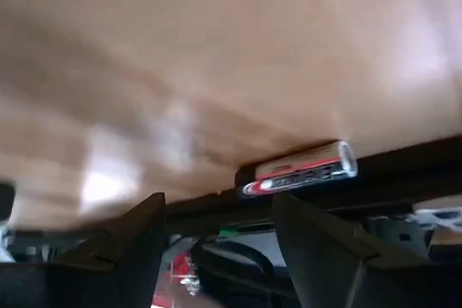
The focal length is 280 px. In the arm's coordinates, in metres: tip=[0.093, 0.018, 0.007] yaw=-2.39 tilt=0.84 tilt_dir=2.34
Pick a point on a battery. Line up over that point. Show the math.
Battery: at (322, 164)
Spot straight below the gripper: (222, 155)
Error right in the picture ≈ 0.036 m
Error up in the picture ≈ 0.009 m, after correcting for the viewing angle (in raw pixels, the point is below the landing spot)
Picture right, in the arm's axes = (cos(yaw), sin(yaw)) = (cos(-2.39), sin(-2.39)) = (-0.731, -0.683)
Picture up, in the arm's axes = (-sin(yaw), cos(yaw)) = (0.683, -0.731)
Move = error right × picture right + error up × picture up = 0.036 × (-0.731, -0.683) + 0.009 × (0.683, -0.731) = (-0.020, -0.031) m
Goal = tip + move = (0.093, 0.018) + (-0.020, -0.031) = (0.073, -0.013) m
Distance to move = √((-0.020)² + (-0.031)²) = 0.037 m
Lined up to begin with (within 0.02 m)? 0.037 ≥ 0.02, so no
